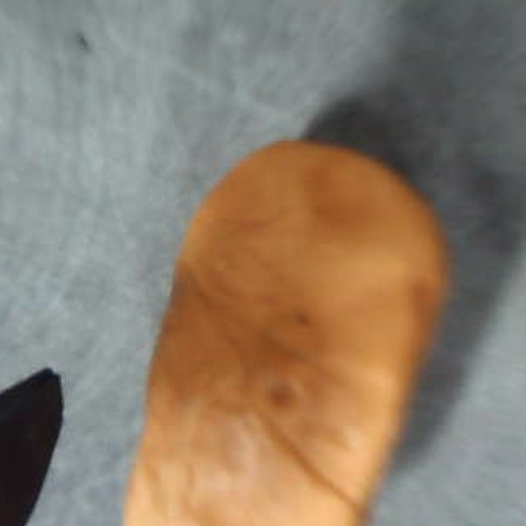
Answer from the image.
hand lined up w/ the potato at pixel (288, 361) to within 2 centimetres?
yes

